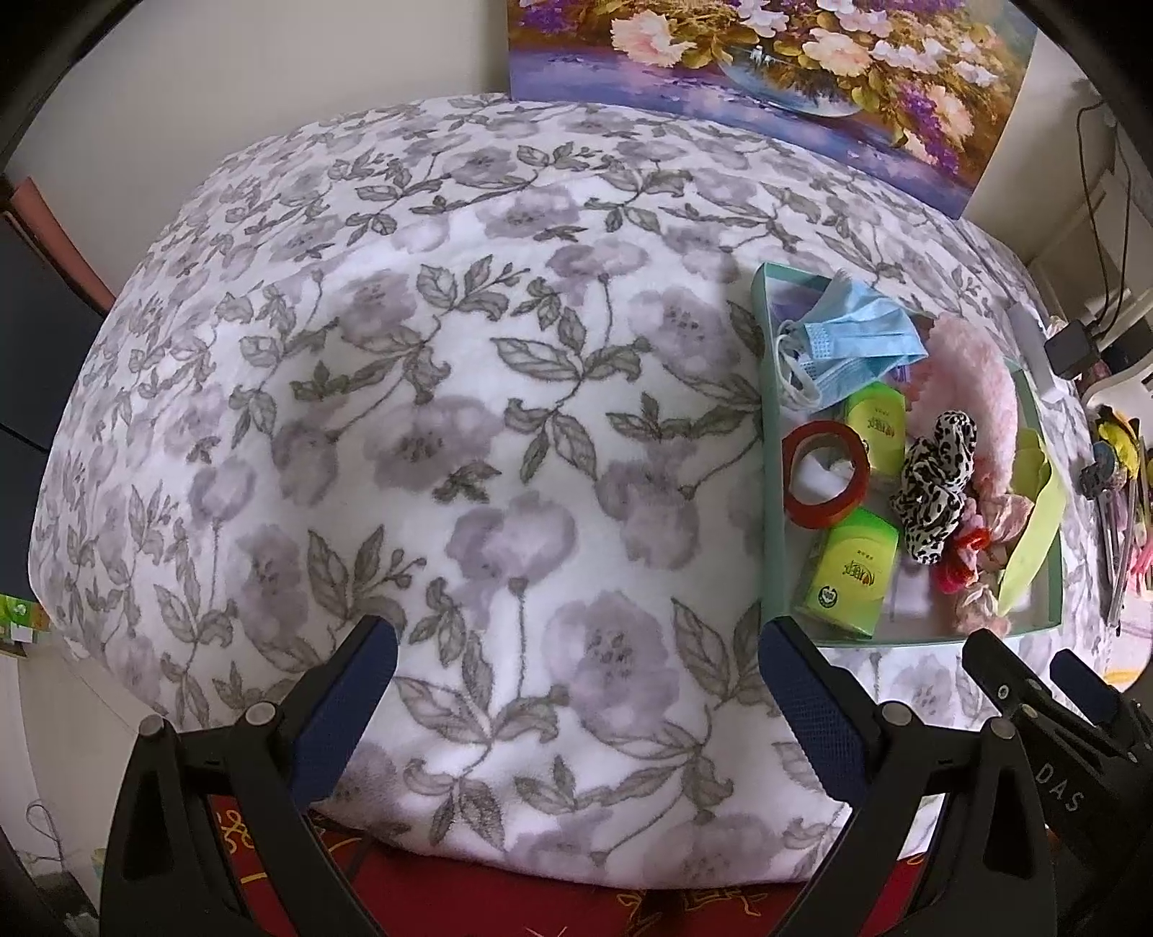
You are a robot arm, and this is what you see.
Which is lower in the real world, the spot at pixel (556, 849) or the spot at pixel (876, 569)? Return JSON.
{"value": "spot at pixel (556, 849)"}
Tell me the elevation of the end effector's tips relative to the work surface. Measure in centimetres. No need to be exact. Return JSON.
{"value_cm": 9}
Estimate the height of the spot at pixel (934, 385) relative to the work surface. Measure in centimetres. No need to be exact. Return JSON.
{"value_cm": 3}
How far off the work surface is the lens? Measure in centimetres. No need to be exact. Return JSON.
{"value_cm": 22}
